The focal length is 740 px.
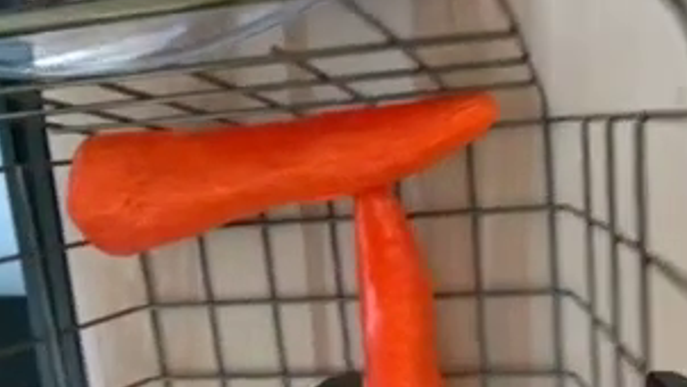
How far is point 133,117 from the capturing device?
0.282 metres

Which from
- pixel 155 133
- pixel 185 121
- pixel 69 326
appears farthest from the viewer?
pixel 69 326

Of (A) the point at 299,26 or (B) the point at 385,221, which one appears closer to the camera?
(B) the point at 385,221

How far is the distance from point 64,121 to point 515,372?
0.614 ft

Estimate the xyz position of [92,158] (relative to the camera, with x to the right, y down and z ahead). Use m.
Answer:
(-0.079, -0.010, 0.250)

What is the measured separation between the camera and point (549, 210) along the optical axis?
0.235 meters

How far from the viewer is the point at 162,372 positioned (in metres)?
0.290

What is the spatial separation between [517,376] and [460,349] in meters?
0.022

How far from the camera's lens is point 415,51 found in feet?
0.806

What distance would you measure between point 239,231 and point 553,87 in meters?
0.121

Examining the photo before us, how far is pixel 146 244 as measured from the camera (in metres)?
0.255

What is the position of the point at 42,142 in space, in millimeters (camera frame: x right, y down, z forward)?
(-110, -18, 294)

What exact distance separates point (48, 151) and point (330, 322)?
12.5 cm

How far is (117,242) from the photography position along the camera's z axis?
0.832ft

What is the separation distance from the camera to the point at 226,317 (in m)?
0.279

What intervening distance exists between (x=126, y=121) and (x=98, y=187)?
0.040m

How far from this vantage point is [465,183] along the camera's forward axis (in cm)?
24.3

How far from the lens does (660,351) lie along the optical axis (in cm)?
22.7

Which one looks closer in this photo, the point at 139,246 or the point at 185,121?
the point at 139,246

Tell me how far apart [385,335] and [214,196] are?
68 mm

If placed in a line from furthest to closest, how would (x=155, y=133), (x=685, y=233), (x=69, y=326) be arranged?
(x=69, y=326) → (x=155, y=133) → (x=685, y=233)

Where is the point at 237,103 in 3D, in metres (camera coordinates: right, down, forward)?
(-0.035, -0.030, 0.269)

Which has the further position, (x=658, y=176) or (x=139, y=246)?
(x=139, y=246)
